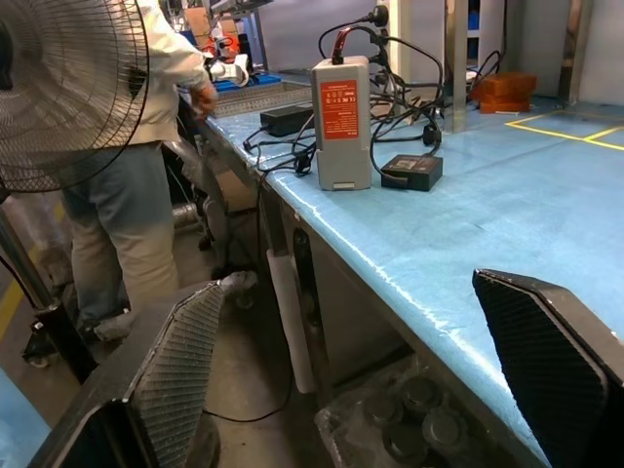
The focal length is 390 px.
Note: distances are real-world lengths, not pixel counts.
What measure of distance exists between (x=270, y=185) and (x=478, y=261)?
0.439 m

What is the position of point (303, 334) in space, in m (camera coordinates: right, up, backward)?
(-0.033, -0.280, -1.113)

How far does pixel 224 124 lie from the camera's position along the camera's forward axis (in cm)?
125.3

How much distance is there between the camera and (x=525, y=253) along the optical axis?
0.434 m

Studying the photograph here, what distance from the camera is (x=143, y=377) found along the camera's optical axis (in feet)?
0.214

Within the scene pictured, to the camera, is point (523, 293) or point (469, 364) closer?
point (523, 293)

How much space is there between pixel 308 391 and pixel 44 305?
82.4cm

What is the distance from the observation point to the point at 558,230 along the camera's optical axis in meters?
0.465

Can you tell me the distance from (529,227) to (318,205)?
0.293 meters

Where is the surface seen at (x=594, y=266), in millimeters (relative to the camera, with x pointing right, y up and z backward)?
(287, -30, -400)

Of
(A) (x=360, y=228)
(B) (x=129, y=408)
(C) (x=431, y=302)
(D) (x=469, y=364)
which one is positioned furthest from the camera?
(A) (x=360, y=228)

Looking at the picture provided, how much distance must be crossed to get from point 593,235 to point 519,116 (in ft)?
1.865

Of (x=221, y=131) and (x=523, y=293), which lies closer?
(x=523, y=293)

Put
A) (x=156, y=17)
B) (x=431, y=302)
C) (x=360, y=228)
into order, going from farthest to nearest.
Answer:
(x=156, y=17) → (x=360, y=228) → (x=431, y=302)

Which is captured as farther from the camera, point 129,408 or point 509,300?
point 509,300

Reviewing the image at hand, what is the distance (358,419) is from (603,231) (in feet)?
2.443

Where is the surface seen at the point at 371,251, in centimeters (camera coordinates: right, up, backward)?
(6.8, -1.7, -47.3)

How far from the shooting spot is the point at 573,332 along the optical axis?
69 mm

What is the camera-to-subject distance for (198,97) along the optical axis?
3.897 ft

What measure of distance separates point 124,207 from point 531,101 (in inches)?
46.27

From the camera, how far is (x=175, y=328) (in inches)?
3.09

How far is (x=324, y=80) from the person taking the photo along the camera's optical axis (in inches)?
22.25

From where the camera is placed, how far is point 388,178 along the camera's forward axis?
627 mm
